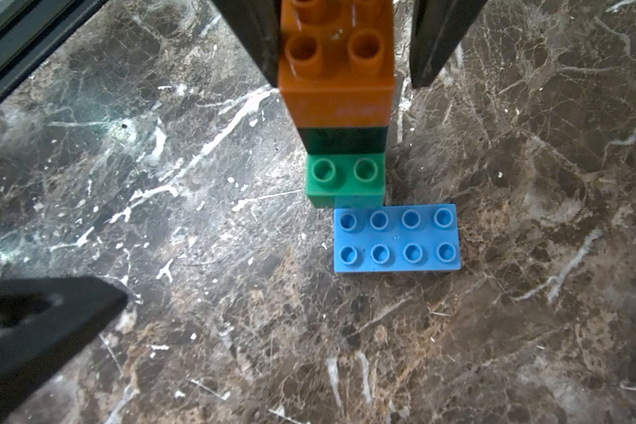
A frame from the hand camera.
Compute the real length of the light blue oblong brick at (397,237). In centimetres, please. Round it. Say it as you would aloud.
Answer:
Six centimetres.
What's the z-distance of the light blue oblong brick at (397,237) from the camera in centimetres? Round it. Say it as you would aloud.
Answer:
Fourteen centimetres.
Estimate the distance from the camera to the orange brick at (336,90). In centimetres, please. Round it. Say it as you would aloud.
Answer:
Seven centimetres.
